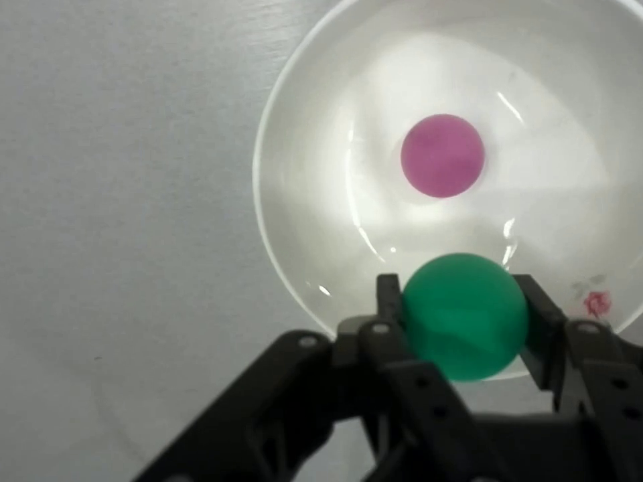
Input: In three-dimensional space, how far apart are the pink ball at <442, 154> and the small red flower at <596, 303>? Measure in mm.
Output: 96 millimeters
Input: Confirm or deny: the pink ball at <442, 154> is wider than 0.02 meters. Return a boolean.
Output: True
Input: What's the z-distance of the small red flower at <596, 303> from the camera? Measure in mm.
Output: 221 millimeters
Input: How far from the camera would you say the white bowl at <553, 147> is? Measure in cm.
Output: 24.0 centimeters
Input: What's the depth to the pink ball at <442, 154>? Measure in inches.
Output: 8.9 inches
